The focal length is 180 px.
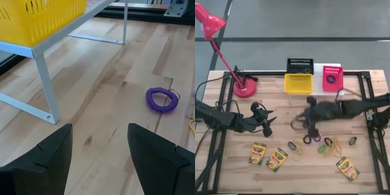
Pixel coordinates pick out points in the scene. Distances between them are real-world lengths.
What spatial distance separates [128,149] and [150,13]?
505 millimetres

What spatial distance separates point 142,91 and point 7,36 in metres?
0.239

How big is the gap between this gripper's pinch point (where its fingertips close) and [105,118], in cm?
18.1

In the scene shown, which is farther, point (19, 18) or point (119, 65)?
point (119, 65)

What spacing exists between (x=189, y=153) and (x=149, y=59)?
0.369m

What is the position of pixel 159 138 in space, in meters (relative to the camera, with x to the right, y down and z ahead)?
(0.029, 0.019, 0.085)

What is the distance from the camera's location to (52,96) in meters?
0.253

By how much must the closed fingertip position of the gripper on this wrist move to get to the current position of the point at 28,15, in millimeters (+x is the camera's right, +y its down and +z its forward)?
(-74, -105, 66)

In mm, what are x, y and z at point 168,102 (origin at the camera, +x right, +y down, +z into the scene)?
(120, 9, 307)

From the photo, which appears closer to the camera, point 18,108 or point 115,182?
point 115,182

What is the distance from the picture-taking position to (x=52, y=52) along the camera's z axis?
0.472m

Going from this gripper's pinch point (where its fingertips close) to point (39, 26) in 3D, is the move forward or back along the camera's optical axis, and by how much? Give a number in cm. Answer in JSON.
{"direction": "forward", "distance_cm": 8.4}

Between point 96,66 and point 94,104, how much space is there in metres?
0.126

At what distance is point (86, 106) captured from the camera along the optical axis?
31.2 cm

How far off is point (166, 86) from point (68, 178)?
24.0 centimetres

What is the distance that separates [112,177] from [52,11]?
0.213m

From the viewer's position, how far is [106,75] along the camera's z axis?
377 mm

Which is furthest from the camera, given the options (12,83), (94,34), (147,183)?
(94,34)

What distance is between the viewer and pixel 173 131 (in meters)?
0.264

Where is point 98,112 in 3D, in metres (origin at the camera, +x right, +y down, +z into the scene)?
(0.002, 0.025, 0.300)

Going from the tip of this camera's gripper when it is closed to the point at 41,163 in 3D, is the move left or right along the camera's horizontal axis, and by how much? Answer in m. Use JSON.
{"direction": "left", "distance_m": 0.021}

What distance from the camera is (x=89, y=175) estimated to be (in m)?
0.220

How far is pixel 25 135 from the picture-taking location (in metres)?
0.272

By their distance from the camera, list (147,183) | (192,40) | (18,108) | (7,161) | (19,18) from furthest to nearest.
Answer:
(192,40)
(18,108)
(7,161)
(19,18)
(147,183)

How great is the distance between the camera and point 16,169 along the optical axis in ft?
0.114

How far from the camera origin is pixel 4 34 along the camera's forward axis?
198mm

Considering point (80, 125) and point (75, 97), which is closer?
point (80, 125)
